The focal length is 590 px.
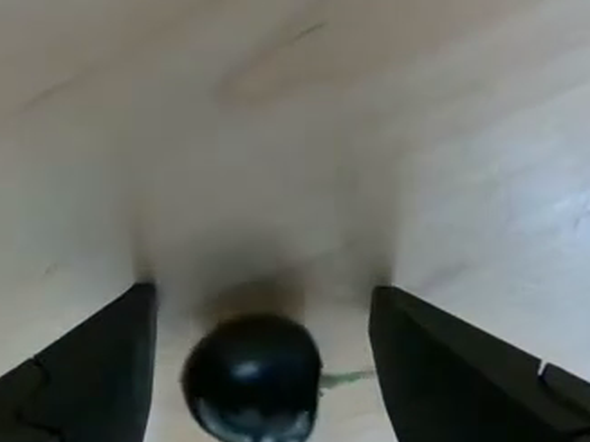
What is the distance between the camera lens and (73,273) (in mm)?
101

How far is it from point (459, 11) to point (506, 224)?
0.138 ft

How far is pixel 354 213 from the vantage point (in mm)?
103

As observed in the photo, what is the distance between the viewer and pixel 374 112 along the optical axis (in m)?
0.092

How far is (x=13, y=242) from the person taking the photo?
9.5cm

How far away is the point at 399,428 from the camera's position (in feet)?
0.318

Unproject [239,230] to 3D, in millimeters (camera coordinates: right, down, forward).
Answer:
(-10, 2, 101)

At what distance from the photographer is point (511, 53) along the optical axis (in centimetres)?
9.0

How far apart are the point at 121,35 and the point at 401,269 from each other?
6.6 cm

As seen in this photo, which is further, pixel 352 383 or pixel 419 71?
pixel 352 383

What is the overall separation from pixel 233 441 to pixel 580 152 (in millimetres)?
78

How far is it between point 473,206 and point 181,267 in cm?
5.2

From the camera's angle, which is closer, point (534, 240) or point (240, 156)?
point (240, 156)

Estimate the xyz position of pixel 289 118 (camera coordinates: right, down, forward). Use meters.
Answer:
(-0.001, -0.016, 0.090)

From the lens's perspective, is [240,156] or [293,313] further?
[293,313]

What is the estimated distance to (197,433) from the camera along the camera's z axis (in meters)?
0.137

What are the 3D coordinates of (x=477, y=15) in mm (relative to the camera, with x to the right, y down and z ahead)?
(25, -28, 85)

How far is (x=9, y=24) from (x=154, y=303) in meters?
0.054

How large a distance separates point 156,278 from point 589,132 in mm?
76

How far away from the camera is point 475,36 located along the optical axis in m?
0.087

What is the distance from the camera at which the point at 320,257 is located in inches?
4.27
